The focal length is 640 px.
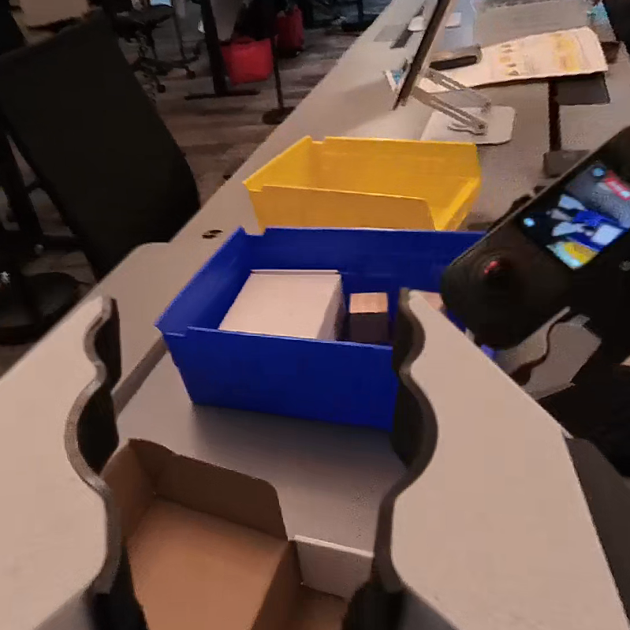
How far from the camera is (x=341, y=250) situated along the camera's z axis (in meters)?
0.714

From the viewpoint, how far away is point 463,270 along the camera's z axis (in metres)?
0.281

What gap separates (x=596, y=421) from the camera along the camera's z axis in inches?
21.34

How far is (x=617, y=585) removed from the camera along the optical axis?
2.84 inches

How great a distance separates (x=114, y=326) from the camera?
123mm

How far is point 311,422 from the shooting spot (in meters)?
0.596
